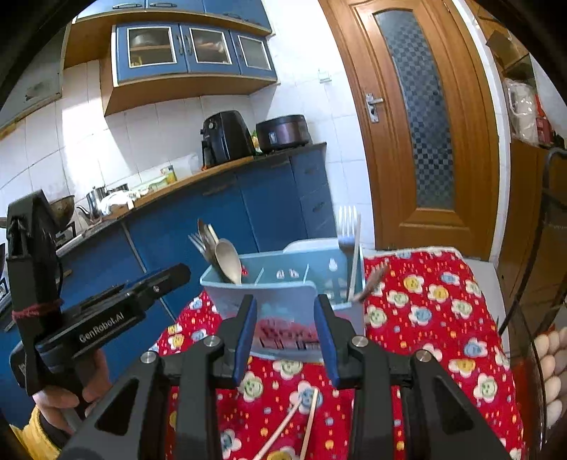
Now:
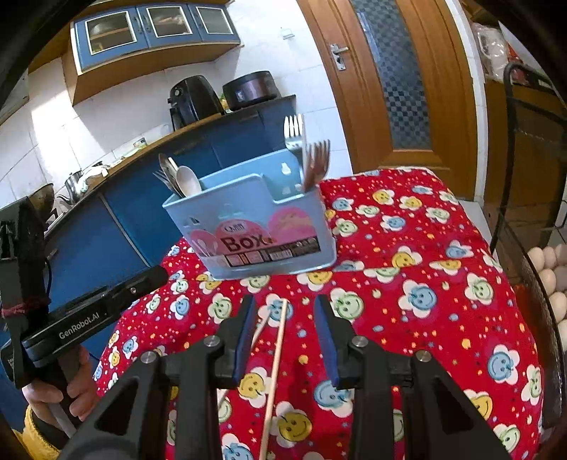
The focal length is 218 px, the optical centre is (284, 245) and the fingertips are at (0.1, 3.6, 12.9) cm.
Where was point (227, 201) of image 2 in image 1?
[273, 298]
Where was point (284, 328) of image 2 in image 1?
[313, 416]
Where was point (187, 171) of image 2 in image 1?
[228, 244]
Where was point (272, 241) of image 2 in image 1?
[312, 336]
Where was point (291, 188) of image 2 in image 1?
[334, 282]
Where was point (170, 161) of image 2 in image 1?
[210, 229]
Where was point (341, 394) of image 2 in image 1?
out of view
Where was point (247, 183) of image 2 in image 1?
[298, 289]
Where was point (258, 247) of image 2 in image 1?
[295, 338]
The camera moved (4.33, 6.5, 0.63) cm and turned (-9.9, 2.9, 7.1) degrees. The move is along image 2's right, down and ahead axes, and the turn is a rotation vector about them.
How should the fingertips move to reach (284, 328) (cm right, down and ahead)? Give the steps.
Same point in image 1: (313, 416)
Lens distortion: too large to triangulate
Estimated depth ≈ 20.7 cm
Right of the camera ≈ 0.0 cm
Down from the camera ≈ 8.3 cm
From the fingertips = (right, down, depth) − fingertips = (0.0, 8.3, 20.7) − (0.1, 3.6, 12.9) = (-0.1, 4.7, 7.8) cm
Is that point where the fingertips would close? no
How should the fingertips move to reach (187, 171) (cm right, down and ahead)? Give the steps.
Same point in image 1: (228, 244)
Lens distortion: too large to triangulate
Estimated depth ≈ 26.4 cm
Right of the camera ≈ -13.1 cm
Down from the camera ≈ -10.2 cm
From the fingertips = (right, down, depth) − fingertips = (-13.1, -10.2, 26.4) − (0.1, 3.6, 12.9) = (-13.2, -13.8, 13.5) cm
Is that point where the fingertips would close? no
